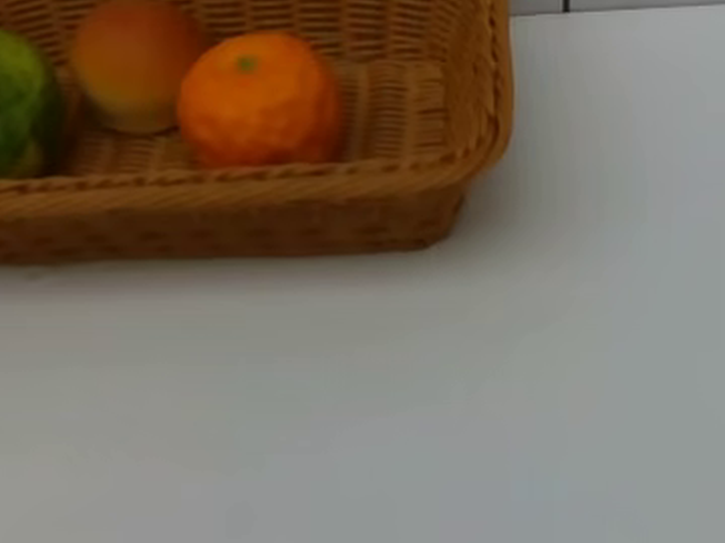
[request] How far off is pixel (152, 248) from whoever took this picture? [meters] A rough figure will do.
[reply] About 0.56 m
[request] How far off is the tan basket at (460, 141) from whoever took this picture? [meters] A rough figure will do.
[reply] About 0.54 m
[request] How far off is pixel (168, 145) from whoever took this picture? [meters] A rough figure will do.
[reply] About 0.62 m
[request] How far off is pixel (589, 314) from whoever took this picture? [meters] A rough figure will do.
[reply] About 0.51 m
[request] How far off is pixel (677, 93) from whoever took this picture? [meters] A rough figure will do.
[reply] About 0.62 m
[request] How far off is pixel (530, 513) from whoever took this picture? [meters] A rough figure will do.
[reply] About 0.44 m
